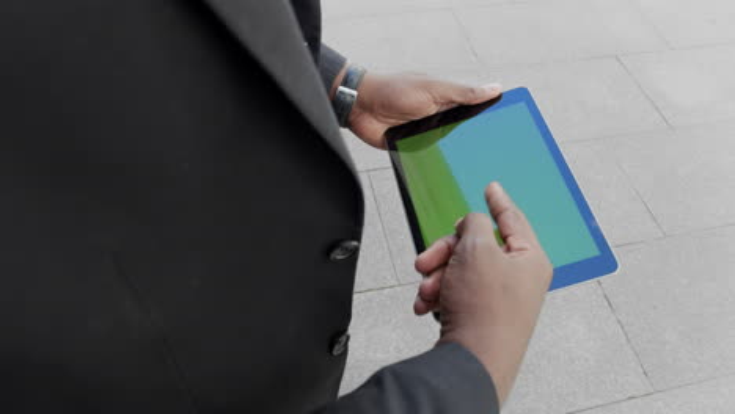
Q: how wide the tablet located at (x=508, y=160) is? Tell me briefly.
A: The tablet located at (x=508, y=160): about 18.7 cm.
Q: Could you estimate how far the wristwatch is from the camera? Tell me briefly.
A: About 82.0 cm from the camera.
